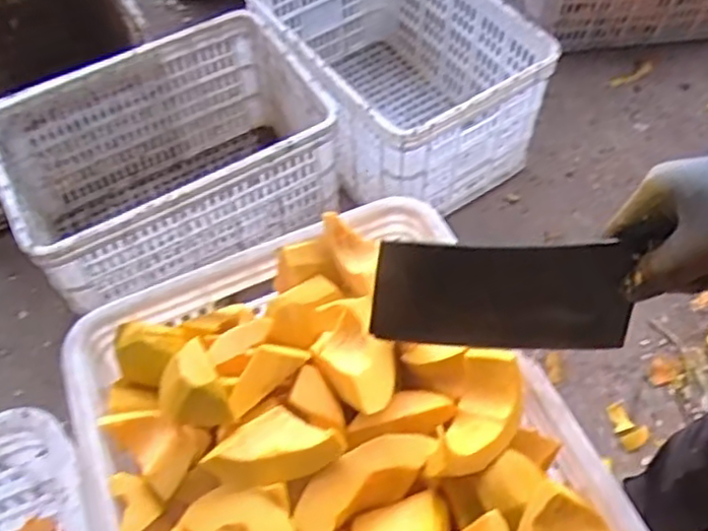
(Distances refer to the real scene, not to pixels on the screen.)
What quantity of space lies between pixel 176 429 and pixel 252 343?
0.096m

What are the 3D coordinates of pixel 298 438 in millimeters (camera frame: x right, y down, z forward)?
(-42, 130, 520)

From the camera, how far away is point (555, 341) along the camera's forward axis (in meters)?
0.461

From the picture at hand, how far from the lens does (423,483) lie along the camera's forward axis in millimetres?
529

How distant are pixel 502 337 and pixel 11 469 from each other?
1.399 ft

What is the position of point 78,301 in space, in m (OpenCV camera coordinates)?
(-0.449, 0.058, 1.108)

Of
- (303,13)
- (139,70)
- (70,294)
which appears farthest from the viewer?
(303,13)

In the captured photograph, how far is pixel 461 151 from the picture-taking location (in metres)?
1.175

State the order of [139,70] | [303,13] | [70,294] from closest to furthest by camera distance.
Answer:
[70,294]
[139,70]
[303,13]

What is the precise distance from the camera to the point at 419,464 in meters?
0.524

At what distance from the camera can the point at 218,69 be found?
52.46 inches

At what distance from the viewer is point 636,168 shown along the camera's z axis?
1334mm

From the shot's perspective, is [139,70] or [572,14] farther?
[572,14]

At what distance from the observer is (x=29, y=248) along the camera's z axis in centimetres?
99.2

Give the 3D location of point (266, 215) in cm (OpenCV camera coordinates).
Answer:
(-15.0, -8.6, 117.1)

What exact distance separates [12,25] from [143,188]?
19.69 inches

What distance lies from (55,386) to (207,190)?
460mm

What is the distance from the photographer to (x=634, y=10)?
1.466 meters

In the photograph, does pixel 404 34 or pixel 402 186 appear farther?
pixel 404 34

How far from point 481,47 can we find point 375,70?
303mm

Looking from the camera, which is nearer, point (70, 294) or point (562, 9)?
point (70, 294)

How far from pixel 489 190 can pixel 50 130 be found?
84.1 centimetres

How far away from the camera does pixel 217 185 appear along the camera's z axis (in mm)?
1029
